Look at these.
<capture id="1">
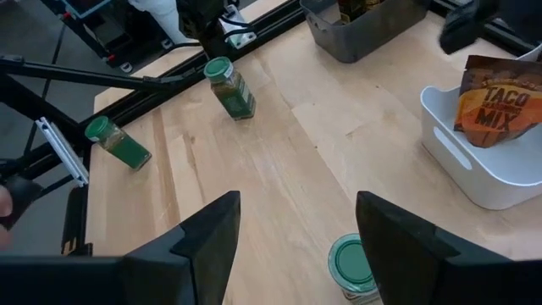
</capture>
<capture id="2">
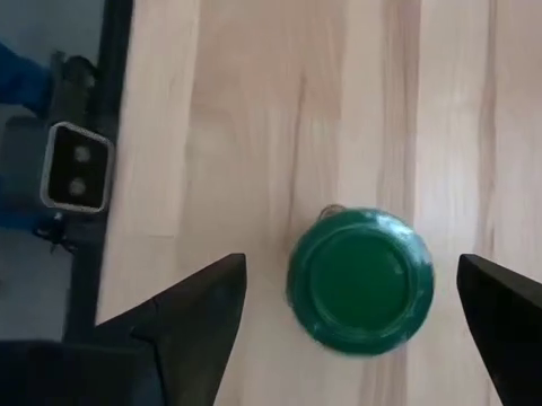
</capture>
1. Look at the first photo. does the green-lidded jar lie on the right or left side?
left
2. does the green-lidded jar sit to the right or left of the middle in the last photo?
right
